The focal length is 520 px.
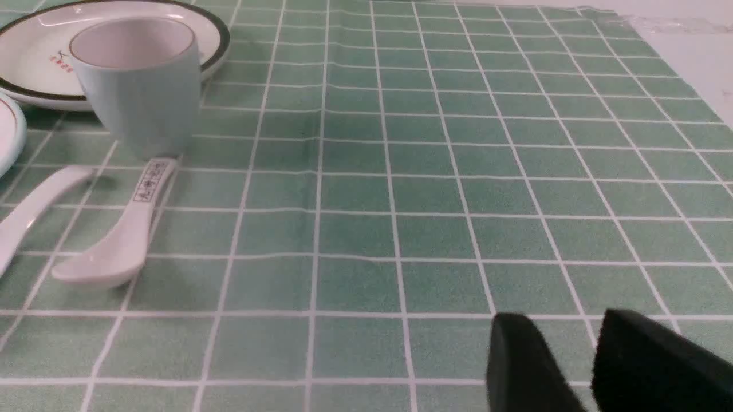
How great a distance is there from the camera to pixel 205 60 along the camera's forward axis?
44.4 cm

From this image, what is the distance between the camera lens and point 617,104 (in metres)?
0.460

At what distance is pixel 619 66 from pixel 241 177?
1.271ft

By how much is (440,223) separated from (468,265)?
3.8 cm

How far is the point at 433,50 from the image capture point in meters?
0.512

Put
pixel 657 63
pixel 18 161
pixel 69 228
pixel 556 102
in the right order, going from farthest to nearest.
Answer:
1. pixel 657 63
2. pixel 556 102
3. pixel 18 161
4. pixel 69 228

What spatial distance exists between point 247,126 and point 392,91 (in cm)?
13.0

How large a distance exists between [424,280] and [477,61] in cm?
28.6

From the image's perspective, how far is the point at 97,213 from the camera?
31.7cm

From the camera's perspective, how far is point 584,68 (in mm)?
505

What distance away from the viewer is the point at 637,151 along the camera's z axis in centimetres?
40.8

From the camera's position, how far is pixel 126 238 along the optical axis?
29.3 cm

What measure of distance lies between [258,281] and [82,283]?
0.088 meters

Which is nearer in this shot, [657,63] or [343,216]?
[343,216]

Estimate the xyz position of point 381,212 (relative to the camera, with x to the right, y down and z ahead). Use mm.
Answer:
(3, -2, 336)

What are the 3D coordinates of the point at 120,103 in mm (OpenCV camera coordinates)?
(-153, -67, 312)

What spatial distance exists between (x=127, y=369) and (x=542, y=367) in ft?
0.714

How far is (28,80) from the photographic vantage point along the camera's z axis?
409 mm

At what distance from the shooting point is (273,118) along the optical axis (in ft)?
1.335

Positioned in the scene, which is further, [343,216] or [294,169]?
[294,169]

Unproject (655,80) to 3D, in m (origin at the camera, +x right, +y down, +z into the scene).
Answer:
(0.266, -0.129, 0.498)

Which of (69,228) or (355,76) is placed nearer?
(69,228)

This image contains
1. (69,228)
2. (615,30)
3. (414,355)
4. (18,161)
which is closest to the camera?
(414,355)
